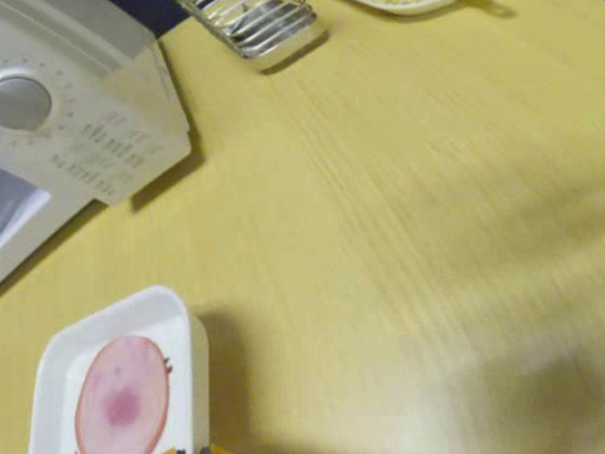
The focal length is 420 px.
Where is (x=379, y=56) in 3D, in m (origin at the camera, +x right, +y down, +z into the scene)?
(0.062, -0.135, 0.259)

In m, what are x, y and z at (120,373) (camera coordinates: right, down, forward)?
(-0.090, 0.083, 0.176)

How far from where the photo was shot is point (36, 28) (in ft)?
0.528

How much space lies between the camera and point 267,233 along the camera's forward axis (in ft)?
0.753

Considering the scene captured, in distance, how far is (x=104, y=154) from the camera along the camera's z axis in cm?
24.2

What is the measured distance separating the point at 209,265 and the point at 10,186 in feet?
0.669

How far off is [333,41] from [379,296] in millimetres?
222

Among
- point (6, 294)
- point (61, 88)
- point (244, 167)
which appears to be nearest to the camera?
point (61, 88)

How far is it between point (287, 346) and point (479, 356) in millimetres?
93

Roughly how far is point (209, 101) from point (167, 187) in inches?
3.70

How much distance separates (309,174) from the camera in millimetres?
237

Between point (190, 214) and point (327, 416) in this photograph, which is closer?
point (327, 416)

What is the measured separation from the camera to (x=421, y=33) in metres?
0.252

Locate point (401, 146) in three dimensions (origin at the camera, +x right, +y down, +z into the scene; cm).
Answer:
(5.7, -5.1, 22.0)

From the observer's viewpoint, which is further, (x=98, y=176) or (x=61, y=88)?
(x=98, y=176)

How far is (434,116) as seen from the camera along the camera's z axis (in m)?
0.220

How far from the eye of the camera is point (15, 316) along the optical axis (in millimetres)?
301

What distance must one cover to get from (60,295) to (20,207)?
98 mm

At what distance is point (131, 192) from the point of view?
27.9cm

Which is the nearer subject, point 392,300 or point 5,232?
point 392,300

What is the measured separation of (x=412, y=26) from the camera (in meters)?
0.259

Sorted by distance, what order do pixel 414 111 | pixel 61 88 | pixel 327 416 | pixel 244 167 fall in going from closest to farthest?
pixel 327 416
pixel 61 88
pixel 414 111
pixel 244 167

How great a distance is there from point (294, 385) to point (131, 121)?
19.8 centimetres
